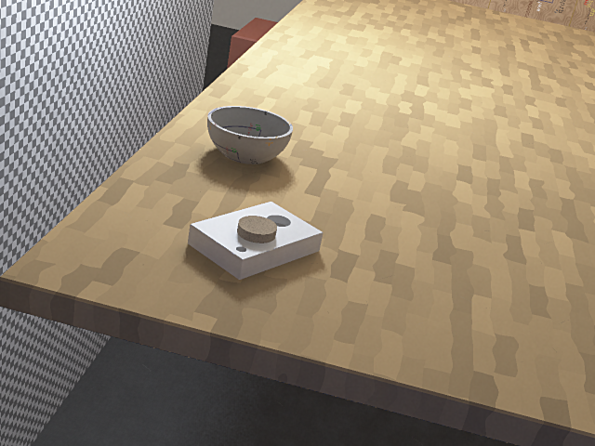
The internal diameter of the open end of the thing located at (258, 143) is 0.097 metres.
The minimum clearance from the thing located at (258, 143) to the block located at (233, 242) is 0.119 metres.
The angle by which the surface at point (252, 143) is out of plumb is 6 degrees.
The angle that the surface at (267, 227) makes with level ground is 0 degrees.
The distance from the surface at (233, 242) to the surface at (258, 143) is 0.218 metres.
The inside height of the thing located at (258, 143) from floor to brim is 0.039 metres.
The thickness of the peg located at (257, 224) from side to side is 0.038 metres.
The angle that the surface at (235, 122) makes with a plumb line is 21 degrees.
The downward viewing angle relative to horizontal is 27 degrees.
